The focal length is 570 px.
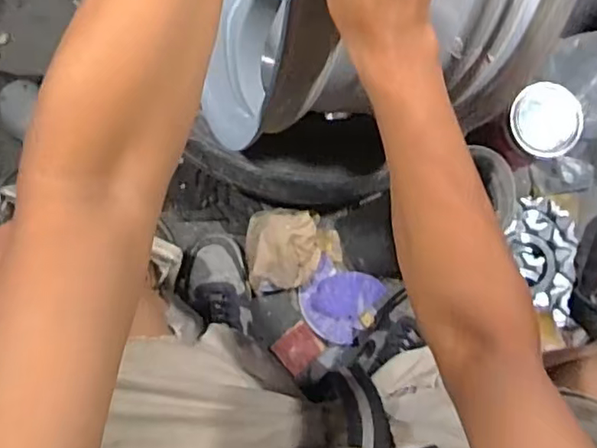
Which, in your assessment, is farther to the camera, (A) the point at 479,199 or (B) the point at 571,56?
(B) the point at 571,56

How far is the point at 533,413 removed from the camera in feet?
1.104

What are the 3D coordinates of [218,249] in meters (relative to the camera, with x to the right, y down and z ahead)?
(-0.115, 0.037, 0.816)

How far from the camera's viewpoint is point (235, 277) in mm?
809

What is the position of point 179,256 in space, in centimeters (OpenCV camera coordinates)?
(-15.1, 4.1, 72.1)

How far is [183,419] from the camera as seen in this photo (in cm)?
48.2

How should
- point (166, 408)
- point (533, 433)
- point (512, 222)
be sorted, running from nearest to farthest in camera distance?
point (533, 433) < point (166, 408) < point (512, 222)

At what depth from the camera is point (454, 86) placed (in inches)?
20.56

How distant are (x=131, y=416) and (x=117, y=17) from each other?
0.330 m

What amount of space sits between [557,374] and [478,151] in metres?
0.346

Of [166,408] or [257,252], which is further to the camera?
[257,252]

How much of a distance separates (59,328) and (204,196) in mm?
610

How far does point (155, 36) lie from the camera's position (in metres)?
0.288

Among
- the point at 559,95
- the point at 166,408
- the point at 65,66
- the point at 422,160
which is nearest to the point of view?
the point at 65,66

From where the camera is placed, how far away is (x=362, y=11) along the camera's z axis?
340mm

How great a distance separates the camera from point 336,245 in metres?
0.875

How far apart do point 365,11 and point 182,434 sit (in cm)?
36.3

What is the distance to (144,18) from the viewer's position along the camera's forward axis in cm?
28.2

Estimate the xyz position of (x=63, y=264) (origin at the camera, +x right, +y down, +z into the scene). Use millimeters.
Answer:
(-108, 18, 262)

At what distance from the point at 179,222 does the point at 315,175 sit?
0.247m

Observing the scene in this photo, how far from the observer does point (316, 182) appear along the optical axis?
2.405 ft

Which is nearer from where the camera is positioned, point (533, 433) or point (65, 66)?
point (65, 66)

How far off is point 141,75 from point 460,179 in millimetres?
211
